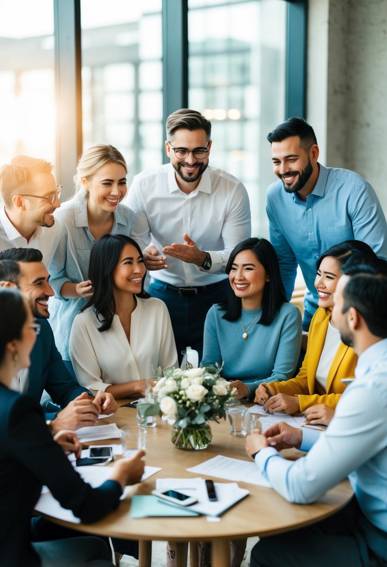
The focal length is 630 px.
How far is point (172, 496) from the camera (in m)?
1.674
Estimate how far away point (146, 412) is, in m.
2.244
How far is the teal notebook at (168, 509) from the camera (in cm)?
162.3
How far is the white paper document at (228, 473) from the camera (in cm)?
187.7
